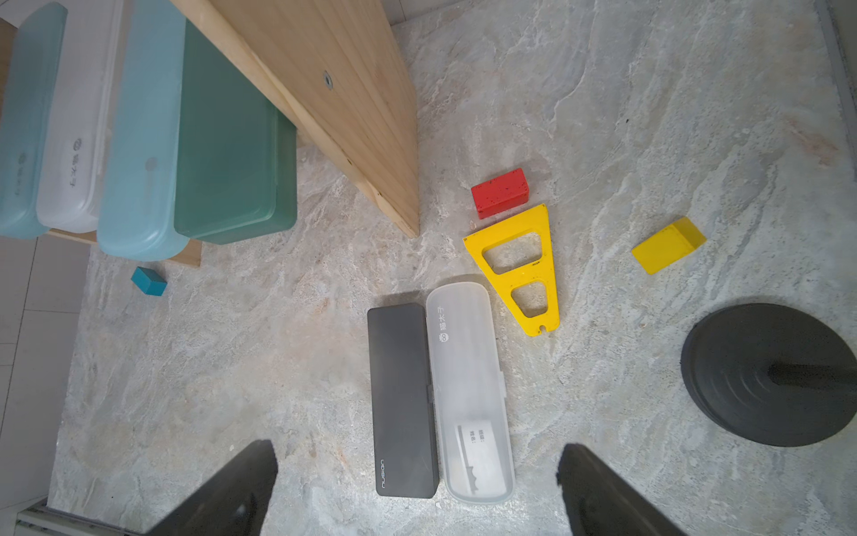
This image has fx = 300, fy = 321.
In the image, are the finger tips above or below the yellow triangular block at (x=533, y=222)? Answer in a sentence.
In the image, the finger tips are below the yellow triangular block at (x=533, y=222).

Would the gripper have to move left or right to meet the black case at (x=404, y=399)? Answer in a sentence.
With the gripper as reference, the black case at (x=404, y=399) sits to the left.

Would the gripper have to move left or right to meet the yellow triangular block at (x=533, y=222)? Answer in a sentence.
With the gripper as reference, the yellow triangular block at (x=533, y=222) sits to the right.

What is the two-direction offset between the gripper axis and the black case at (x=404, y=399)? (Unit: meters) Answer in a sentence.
The in-plane displacement from the gripper axis to the black case at (x=404, y=399) amounts to 0.015 meters to the left and 0.175 meters down.

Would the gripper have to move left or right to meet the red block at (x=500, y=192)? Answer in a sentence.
With the gripper as reference, the red block at (x=500, y=192) sits to the right.

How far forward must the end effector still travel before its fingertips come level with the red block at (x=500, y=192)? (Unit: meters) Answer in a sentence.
The along-axis distance from the fingertips to the red block at (x=500, y=192) works out to 0.285 meters.

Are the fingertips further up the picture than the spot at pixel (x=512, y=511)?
Yes.

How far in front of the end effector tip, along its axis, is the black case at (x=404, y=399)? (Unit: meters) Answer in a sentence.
In the gripper's forward direction, the gap from the tips to the black case at (x=404, y=399) measures 0.190 meters.

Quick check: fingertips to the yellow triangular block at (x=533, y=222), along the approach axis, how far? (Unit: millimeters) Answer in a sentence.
The forward distance from the fingertips along the gripper's axis to the yellow triangular block at (x=533, y=222) is 268 millimeters.

